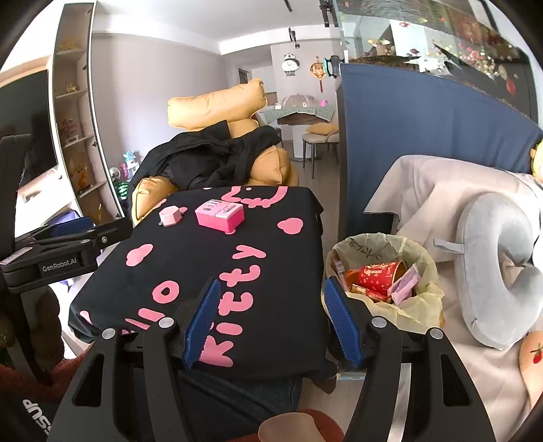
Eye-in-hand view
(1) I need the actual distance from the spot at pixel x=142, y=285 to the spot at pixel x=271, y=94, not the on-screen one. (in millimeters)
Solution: Around 6052 mm, point to point.
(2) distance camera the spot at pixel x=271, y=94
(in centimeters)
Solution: It's 500.3 cm away.
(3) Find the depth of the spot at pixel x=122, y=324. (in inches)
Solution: 10.6 in or so.
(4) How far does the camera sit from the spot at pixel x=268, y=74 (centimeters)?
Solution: Close to 470.5 cm.
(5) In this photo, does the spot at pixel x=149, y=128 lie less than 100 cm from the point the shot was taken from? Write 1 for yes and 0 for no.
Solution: 0
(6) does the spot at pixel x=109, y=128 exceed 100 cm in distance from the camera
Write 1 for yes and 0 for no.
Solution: 1
